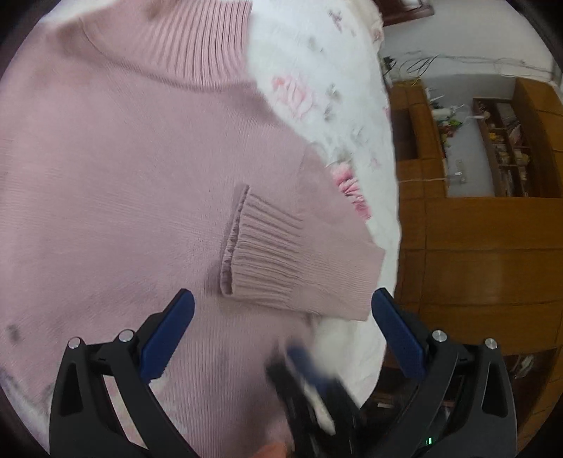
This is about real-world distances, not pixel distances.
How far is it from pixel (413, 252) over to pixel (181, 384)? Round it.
About 1.58 meters, straight-line.
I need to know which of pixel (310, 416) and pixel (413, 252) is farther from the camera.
Pixel (413, 252) is the farther one.
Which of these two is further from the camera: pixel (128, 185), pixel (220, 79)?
Pixel (220, 79) is further.
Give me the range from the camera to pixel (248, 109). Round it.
I'd estimate 0.18 meters.
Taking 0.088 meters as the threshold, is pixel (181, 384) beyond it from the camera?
Yes
